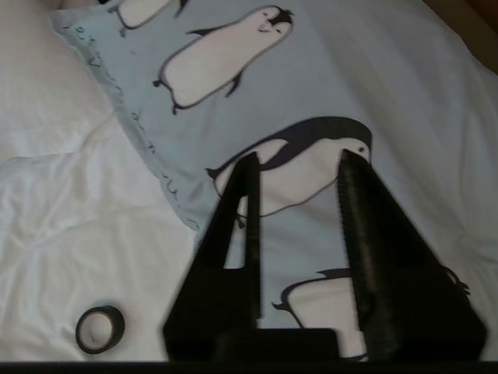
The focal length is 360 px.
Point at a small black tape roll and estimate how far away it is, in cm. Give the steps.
Location: (91, 345)
Edges: (75, 337), (124, 321)
Apparent span = √((124 − 75)² + (337 − 321)²) = 52 px
Real span ≈ 6.1 cm
Distance from the camera = focal length × real span / apparent span = 360 × 6.1 / 52 = 42.2 cm
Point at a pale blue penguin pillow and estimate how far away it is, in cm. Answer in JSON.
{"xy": [290, 65], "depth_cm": 28.1}
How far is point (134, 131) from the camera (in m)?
0.38
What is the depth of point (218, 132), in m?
0.29
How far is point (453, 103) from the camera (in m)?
0.27
